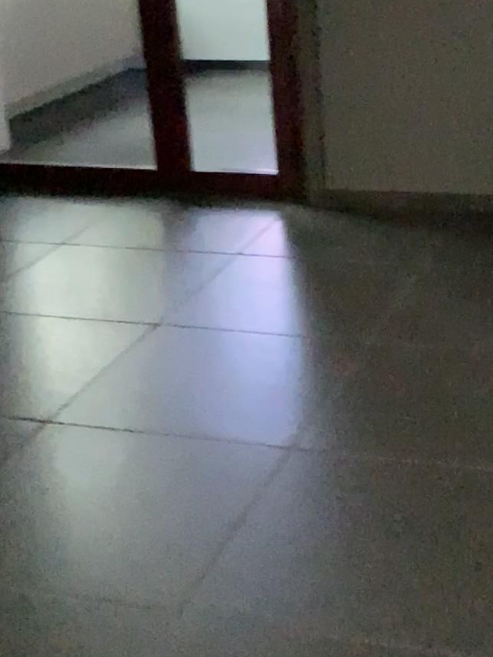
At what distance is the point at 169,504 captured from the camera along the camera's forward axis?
2798 millimetres

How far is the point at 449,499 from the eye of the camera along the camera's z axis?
2.71 meters

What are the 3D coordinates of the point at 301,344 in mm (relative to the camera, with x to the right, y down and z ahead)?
(163, 47, 3583)

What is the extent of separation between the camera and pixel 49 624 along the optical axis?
2.41 m

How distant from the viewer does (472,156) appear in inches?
179

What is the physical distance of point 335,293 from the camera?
394 cm

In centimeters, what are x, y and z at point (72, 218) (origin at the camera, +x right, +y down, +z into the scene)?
(-70, -44, 492)

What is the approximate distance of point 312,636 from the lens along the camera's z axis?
230cm

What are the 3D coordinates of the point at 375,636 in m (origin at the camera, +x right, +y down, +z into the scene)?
(0.24, 0.58, 2.28)

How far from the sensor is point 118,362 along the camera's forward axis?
3581 millimetres

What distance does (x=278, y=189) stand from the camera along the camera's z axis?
496 cm

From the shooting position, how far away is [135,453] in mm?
3043
